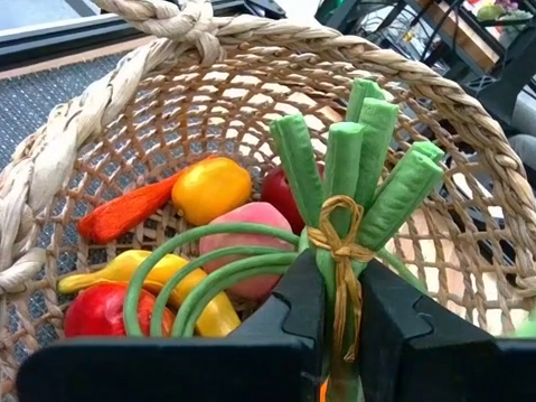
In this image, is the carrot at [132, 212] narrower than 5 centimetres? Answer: Yes.
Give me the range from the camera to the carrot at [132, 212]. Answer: 27.3 centimetres.
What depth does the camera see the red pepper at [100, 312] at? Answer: 20.5 centimetres.
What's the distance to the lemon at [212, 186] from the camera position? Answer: 29.3 centimetres.
